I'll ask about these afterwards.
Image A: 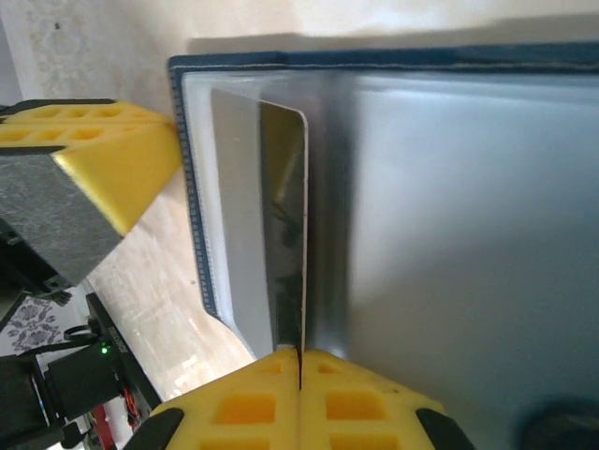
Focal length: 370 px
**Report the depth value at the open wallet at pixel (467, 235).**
about 69 mm

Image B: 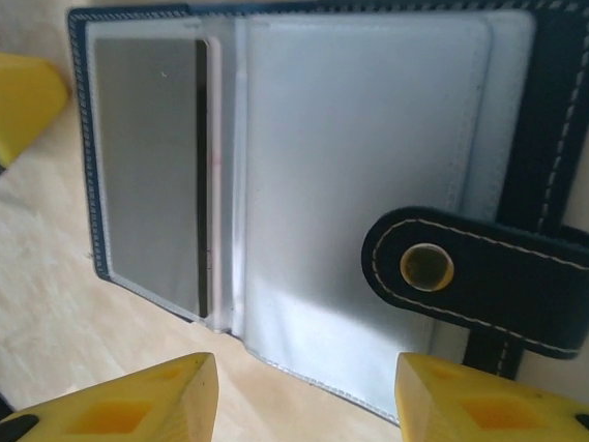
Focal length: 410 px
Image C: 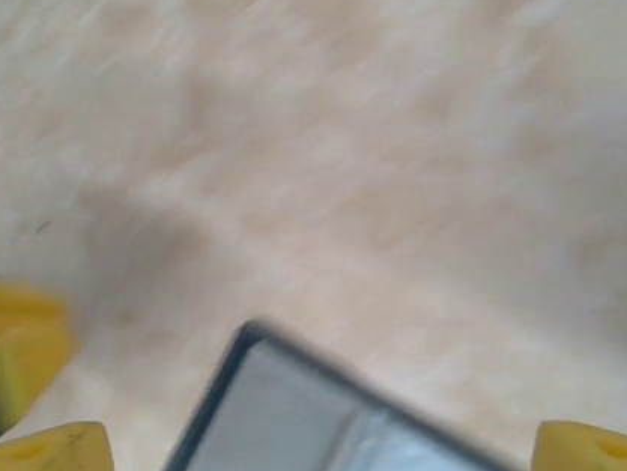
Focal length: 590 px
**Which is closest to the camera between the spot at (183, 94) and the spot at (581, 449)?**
the spot at (581, 449)

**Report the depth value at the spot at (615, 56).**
about 250 mm

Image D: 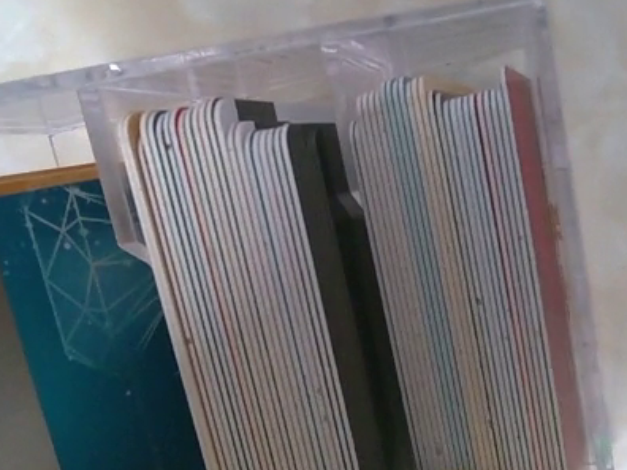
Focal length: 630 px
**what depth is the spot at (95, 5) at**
about 138 mm

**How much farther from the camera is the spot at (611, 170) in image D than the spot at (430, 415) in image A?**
82 mm

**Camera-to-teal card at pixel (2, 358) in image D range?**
about 78 mm

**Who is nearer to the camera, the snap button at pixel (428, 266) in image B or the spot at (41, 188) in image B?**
the snap button at pixel (428, 266) in image B

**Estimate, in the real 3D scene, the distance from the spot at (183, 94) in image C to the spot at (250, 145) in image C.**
about 71 mm

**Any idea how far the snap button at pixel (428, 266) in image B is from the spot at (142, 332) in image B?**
about 143 mm

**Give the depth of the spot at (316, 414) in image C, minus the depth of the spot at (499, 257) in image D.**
161 mm

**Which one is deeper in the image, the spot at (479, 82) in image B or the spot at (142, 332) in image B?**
the spot at (142, 332) in image B

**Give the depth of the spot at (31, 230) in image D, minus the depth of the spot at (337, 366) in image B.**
-27 mm

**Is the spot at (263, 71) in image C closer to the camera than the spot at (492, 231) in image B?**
no

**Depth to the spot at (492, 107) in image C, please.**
about 267 mm

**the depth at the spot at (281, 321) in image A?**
about 111 mm

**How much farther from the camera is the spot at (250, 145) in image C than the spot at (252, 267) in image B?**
206 mm

